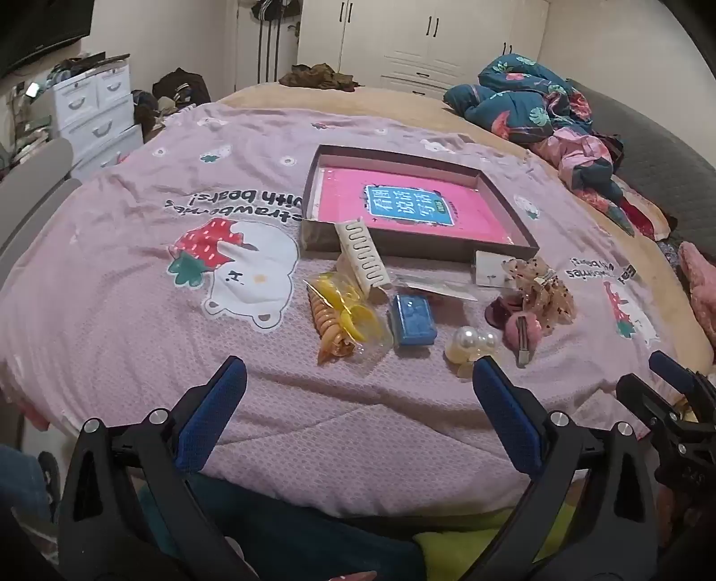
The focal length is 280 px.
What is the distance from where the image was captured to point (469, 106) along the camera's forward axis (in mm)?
1094

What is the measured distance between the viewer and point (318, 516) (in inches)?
5.87

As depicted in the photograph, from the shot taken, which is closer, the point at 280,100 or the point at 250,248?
the point at 250,248

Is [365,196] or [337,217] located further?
[365,196]

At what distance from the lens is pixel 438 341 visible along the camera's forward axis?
23.2 cm

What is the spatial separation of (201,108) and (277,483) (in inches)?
36.26

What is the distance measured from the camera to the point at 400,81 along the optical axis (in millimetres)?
2044

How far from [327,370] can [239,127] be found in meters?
0.601

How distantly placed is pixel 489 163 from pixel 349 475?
0.689m

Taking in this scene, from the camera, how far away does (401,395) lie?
0.607 ft

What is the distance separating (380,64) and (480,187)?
7.869ft

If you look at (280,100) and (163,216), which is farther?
(280,100)

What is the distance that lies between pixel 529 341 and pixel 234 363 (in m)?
0.240

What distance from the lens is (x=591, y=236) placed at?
0.426 metres

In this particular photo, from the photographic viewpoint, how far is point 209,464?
14.3 centimetres

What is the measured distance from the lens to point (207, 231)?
28.4 cm

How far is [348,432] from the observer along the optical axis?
173mm

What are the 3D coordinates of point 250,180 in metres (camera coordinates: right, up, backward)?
(-0.159, 0.163, -0.364)

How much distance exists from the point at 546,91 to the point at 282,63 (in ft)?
9.160

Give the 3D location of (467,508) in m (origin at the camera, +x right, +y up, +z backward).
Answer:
(0.084, -0.169, -0.151)

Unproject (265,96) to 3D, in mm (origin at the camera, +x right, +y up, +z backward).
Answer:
(-383, 797, -885)

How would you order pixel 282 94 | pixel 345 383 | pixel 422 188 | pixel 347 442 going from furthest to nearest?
pixel 282 94, pixel 422 188, pixel 345 383, pixel 347 442

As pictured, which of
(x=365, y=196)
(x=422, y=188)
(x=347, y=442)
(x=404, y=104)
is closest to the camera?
(x=347, y=442)
